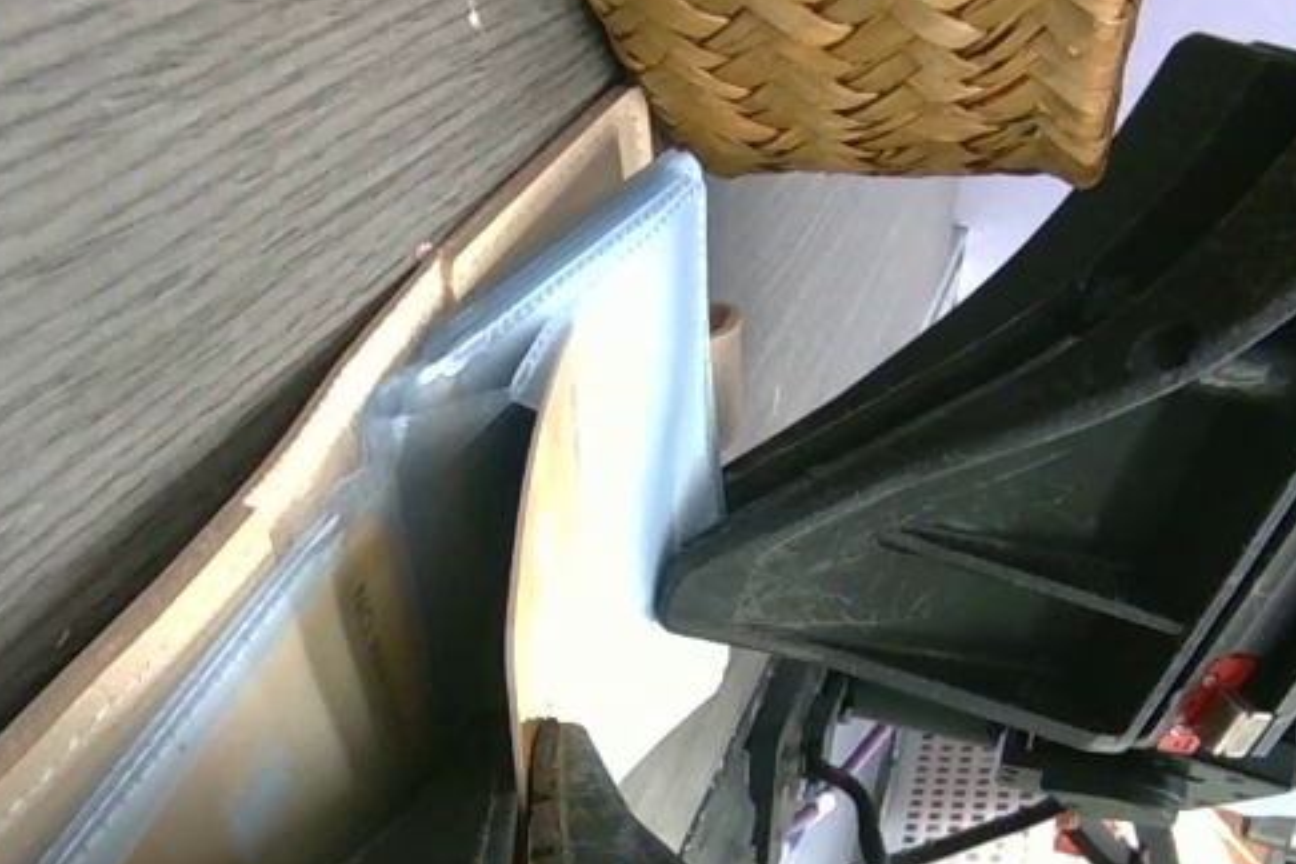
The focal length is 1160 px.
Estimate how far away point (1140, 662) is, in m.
0.182
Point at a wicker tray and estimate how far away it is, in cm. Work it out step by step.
Pixel: (873, 65)
Opposite edges: (633, 72), (1121, 72)
Apparent span = 1121 − 633 = 488 px
Real span ≈ 5.9 cm
Depth = focal length × real span / apparent span = 1160 × 5.9 / 488 = 14.0 cm
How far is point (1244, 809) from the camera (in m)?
0.390
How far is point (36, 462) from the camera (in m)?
0.082
